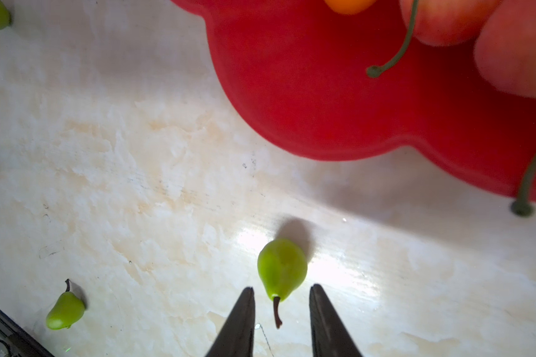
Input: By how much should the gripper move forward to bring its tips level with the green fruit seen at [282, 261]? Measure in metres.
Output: 0.027 metres in the pointing direction.
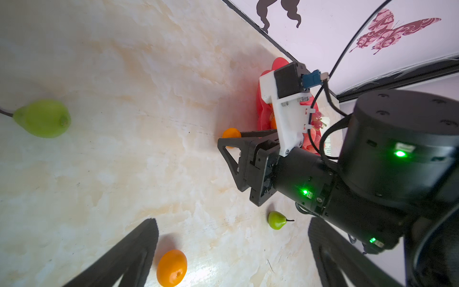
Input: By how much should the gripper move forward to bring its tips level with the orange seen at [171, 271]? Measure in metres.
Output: 0.034 metres in the pointing direction.
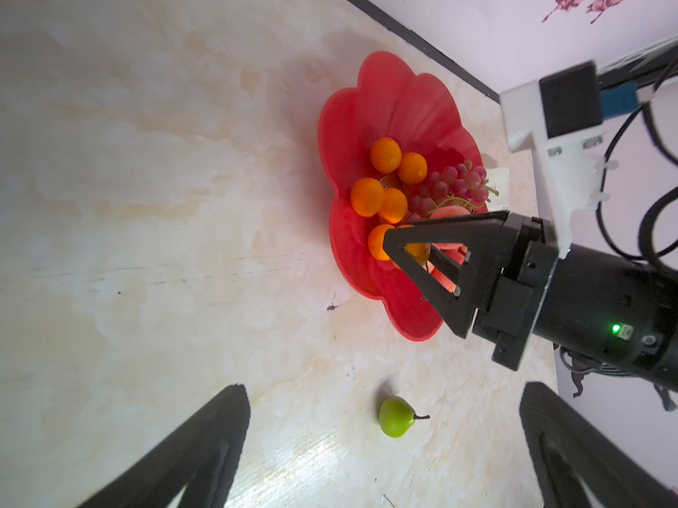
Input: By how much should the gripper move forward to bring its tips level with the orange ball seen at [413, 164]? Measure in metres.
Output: 0.247 metres in the pointing direction.
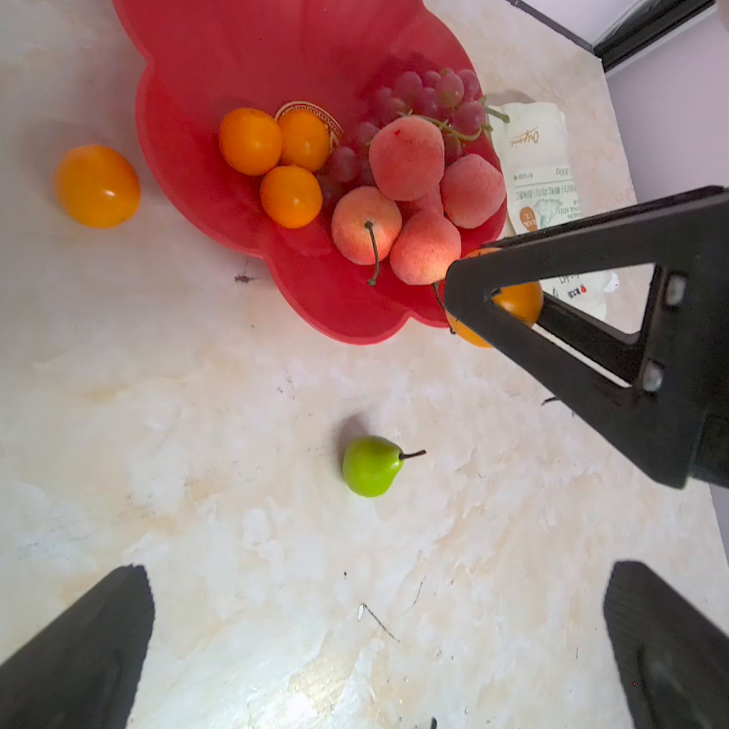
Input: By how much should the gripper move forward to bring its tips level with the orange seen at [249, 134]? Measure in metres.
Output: 0.198 metres in the pointing direction.
